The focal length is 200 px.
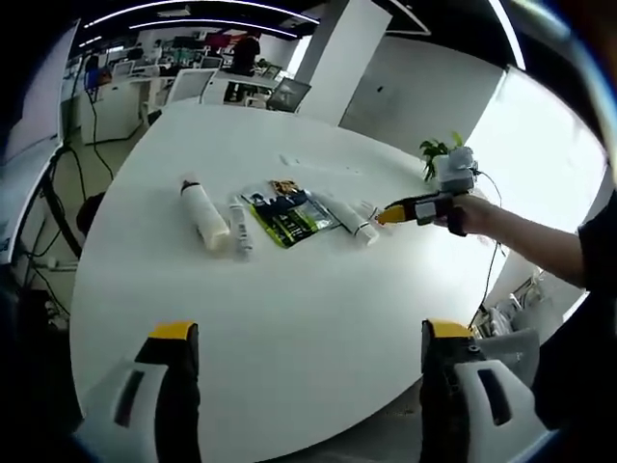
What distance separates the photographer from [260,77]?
245.6 cm

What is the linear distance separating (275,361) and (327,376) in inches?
2.71

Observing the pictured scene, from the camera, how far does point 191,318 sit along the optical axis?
0.198 meters

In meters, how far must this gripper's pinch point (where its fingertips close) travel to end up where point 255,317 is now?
0.143

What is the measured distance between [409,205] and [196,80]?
1.766m

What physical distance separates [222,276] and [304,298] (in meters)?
0.120

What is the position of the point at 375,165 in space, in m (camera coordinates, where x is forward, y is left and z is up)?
(0.828, -0.276, 0.289)

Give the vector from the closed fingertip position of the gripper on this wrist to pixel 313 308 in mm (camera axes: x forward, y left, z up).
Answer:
(150, -4, -58)

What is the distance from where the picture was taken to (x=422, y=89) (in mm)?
2117

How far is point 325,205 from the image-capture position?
45.5cm

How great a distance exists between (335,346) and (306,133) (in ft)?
2.642

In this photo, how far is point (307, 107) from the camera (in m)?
2.533

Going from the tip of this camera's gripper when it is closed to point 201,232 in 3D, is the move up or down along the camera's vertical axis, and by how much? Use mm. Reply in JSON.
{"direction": "up", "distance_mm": 48}

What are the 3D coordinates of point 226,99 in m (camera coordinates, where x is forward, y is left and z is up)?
(3.235, 1.758, 2.679)

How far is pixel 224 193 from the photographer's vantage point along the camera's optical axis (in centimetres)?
37.0

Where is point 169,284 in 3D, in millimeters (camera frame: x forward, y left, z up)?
(214, 189, -69)

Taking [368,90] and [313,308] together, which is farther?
[368,90]

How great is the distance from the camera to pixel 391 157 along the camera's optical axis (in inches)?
42.71

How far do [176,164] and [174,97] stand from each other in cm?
133.3

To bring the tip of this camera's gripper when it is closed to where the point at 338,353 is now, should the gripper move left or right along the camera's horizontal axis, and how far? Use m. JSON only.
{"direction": "right", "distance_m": 0.038}

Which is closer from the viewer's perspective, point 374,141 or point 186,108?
point 186,108

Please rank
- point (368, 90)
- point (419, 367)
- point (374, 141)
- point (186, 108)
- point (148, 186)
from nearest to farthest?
point (419, 367) → point (148, 186) → point (186, 108) → point (374, 141) → point (368, 90)

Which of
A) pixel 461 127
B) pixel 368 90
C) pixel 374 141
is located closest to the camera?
pixel 374 141

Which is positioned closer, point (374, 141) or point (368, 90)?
point (374, 141)

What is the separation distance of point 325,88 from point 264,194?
277.6 cm

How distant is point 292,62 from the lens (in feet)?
13.935

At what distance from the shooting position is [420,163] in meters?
1.432
